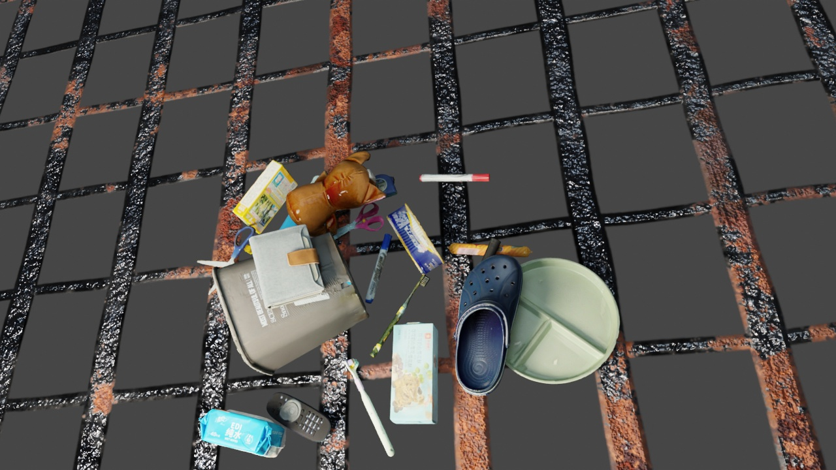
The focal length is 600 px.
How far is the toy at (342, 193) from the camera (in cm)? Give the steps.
Endpoints: (286, 207), (370, 156)
Actual span ≈ 20.0 cm
Span in pixels = sqrt((370 - 286)^2 + (207 - 156)^2) = 98 px
Distance = focal length * actual span / span in pixels = 600 * 20.0 / 98 = 122.4 cm
